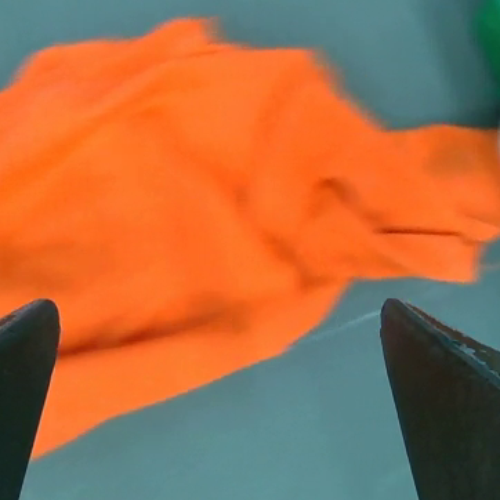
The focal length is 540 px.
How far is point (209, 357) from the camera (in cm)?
29.5
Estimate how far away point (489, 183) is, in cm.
30.5
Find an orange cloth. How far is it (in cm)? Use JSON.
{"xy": [174, 183], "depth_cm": 30.6}
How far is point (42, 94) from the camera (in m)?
0.303
